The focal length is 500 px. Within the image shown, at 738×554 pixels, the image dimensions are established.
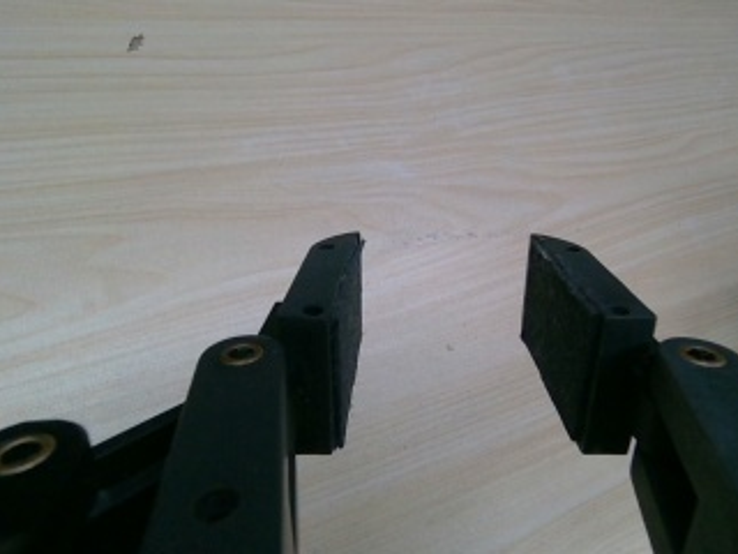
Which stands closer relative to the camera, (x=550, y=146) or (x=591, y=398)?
(x=591, y=398)

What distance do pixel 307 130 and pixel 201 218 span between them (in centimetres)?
7.4

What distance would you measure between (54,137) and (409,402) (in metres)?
0.184

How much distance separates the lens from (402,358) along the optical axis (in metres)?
0.194

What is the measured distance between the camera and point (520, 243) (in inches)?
9.38

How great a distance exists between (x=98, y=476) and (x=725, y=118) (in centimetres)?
43.5

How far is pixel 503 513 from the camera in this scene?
0.553 feet

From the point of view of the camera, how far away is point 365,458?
171mm

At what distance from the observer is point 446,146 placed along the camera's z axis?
26.6 cm

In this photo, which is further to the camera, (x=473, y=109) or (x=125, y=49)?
(x=473, y=109)

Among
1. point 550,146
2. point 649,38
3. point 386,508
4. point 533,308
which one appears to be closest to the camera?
point 533,308

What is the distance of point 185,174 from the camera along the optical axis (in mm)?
224

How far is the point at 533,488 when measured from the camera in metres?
0.175

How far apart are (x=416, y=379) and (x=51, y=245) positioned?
14.4 centimetres

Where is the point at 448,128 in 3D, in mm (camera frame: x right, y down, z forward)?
(45, -83, 276)

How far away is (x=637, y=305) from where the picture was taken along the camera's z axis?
7.9 cm

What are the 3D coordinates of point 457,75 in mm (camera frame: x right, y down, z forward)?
(55, -125, 305)

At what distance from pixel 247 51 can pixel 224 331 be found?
0.168 meters

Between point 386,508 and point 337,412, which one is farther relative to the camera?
point 386,508

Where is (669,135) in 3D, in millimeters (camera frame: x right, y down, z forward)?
(203, -96, 319)

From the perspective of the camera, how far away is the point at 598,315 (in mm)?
78

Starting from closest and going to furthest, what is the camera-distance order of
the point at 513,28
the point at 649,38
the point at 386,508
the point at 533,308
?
the point at 533,308 < the point at 386,508 < the point at 513,28 < the point at 649,38

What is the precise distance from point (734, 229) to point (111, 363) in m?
0.325
